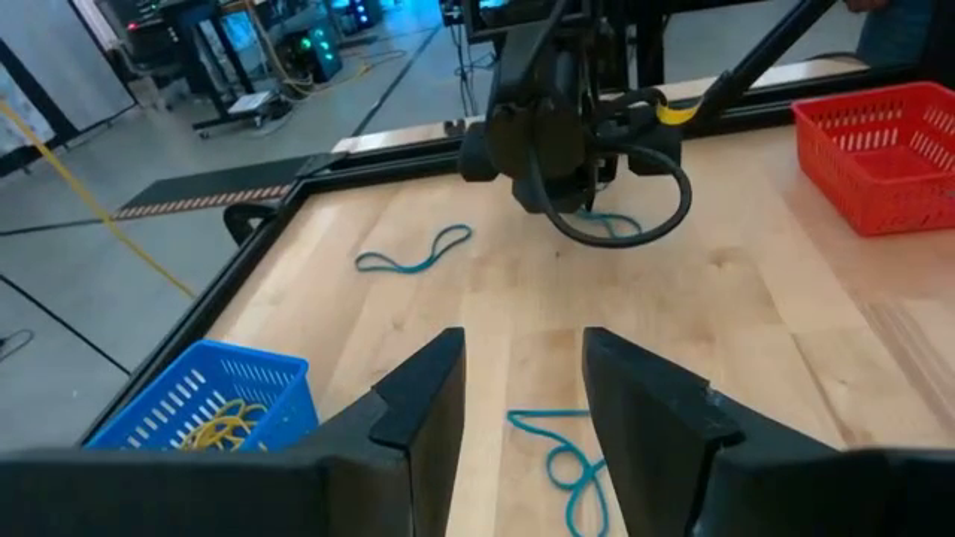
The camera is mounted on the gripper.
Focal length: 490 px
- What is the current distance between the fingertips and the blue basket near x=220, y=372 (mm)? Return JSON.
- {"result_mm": 325}
